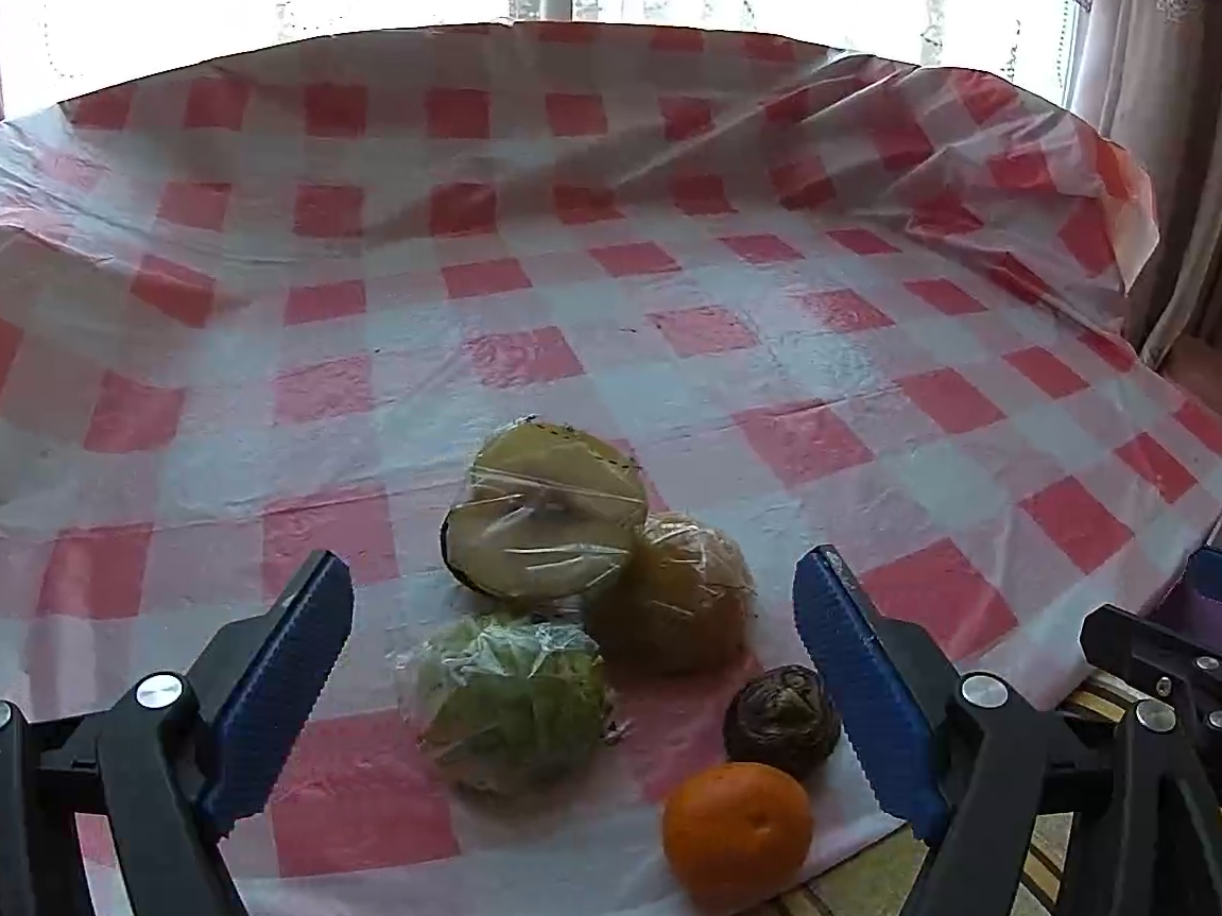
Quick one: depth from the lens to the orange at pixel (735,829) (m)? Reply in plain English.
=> From where the picture was taken, the orange at pixel (735,829) is about 0.133 m away.
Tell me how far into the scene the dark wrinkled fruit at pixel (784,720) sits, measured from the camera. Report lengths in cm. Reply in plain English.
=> The estimated depth of the dark wrinkled fruit at pixel (784,720) from the camera is 17.0 cm.
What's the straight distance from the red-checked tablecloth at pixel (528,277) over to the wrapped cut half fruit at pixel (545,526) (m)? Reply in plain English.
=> The vector from the red-checked tablecloth at pixel (528,277) to the wrapped cut half fruit at pixel (545,526) has a length of 0.276 m.
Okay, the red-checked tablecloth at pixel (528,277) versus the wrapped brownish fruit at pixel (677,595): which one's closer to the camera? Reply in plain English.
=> Of the wrapped brownish fruit at pixel (677,595) and the red-checked tablecloth at pixel (528,277), the one nearer the lens is the wrapped brownish fruit.
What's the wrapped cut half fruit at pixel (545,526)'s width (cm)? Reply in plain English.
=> A gripper closing on the wrapped cut half fruit at pixel (545,526) needs an opening of about 5.9 cm.
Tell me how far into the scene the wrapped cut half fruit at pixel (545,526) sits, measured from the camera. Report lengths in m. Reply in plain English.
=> Along the camera's viewing axis, the wrapped cut half fruit at pixel (545,526) is 0.203 m out.
